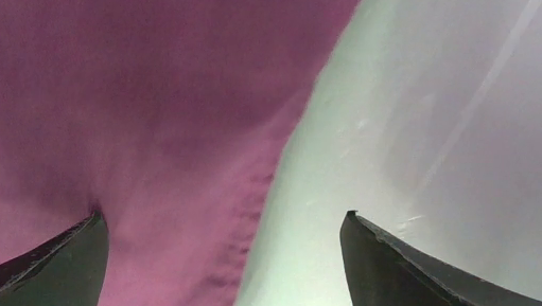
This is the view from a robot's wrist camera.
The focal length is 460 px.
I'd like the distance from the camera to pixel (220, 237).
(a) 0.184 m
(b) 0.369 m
a
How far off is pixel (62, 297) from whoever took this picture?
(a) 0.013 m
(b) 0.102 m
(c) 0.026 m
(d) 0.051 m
b
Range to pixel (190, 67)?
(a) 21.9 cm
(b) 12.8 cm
b
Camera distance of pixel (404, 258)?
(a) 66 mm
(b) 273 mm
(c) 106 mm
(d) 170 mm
c
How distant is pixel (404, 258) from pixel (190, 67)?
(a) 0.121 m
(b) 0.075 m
b
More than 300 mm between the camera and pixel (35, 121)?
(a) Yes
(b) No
b
